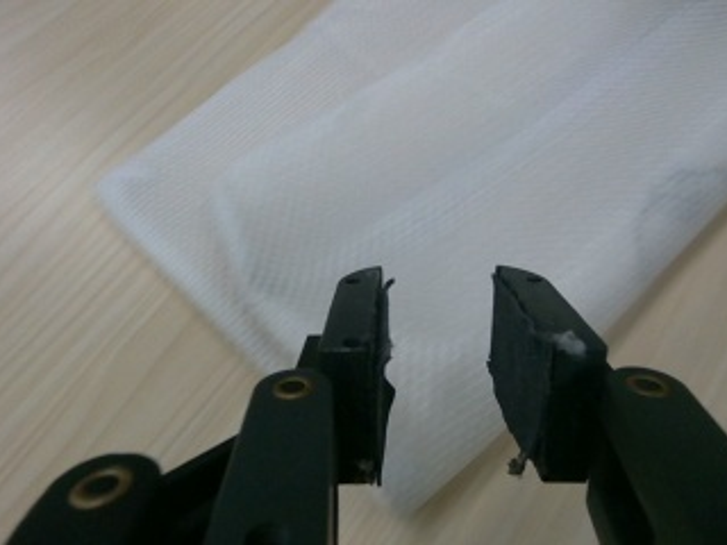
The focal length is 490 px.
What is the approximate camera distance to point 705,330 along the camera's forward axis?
0.571ft

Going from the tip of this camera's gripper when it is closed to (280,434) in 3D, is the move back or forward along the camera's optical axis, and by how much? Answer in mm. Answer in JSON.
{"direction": "back", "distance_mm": 48}

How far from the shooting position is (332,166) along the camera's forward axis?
0.23 meters

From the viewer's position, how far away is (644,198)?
0.665ft

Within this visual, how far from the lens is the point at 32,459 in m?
0.19

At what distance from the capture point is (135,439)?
0.19 m

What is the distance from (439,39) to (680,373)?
0.651 ft

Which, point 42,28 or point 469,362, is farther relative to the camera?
point 42,28

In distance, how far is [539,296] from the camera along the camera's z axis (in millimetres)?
88

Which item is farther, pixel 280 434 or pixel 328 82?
pixel 328 82

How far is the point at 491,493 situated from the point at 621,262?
0.10 m

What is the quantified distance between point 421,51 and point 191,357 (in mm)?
189

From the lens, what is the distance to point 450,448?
17.1cm

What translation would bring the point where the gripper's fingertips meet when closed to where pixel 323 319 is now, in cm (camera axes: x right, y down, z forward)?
(-3.4, 1.2, 8.8)

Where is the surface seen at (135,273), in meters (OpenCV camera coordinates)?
(-0.100, 0.000, 0.224)

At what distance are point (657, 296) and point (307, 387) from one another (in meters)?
0.16

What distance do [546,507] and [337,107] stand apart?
0.20 metres

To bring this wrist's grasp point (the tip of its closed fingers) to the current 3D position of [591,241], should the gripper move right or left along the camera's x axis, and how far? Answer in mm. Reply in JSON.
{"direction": "right", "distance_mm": 76}

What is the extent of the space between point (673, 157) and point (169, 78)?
0.855ft

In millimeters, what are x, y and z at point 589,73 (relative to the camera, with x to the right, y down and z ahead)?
(111, -98, 233)

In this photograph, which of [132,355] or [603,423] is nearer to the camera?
[603,423]

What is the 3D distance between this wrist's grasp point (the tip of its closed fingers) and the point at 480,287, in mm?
89

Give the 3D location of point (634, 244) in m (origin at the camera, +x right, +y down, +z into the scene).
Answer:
(0.111, -0.012, 0.194)

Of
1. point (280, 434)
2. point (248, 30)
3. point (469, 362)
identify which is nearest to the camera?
point (280, 434)

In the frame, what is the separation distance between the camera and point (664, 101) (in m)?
0.22

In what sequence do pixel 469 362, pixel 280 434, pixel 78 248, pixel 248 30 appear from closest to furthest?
1. pixel 280 434
2. pixel 469 362
3. pixel 78 248
4. pixel 248 30

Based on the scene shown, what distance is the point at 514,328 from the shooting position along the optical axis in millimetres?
88
